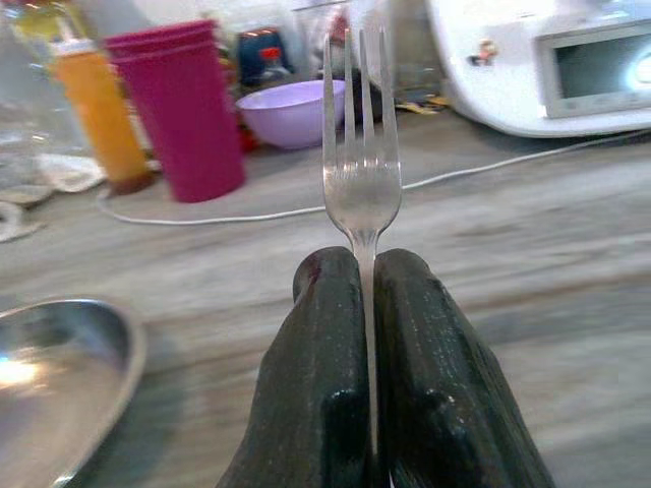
Operator: Give me the depth of the surface at (x=363, y=227). Give it in centimeters. Round it.
Robot: 12
Operator: Who's farther from the camera here, the surface at (x=559, y=69) or the surface at (x=580, y=343)?
Robot: surface at (x=559, y=69)
Operator: how much farther is the surface at (x=440, y=100) compared to the surface at (x=485, y=60)
Give it in centimeters. Round it.
Robot: 20
Operator: how far is it the surface at (x=559, y=69) to the surface at (x=93, y=231)
Give it in centimeters. Round it.
Robot: 47
